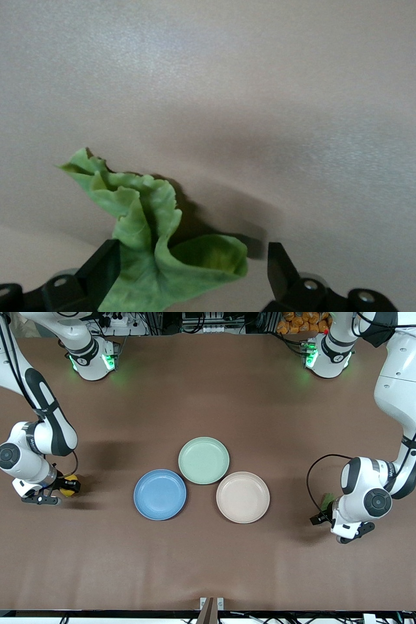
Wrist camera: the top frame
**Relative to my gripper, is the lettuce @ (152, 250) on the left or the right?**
Left, I think.

